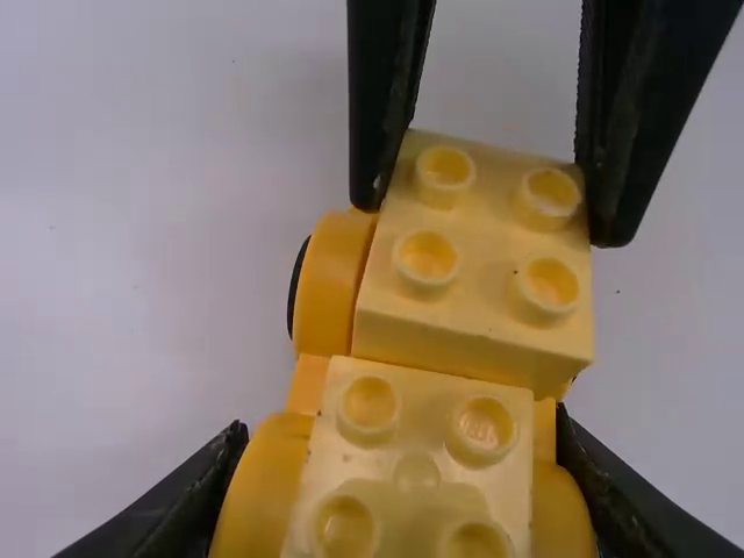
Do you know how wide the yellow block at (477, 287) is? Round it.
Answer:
approx. 3 cm
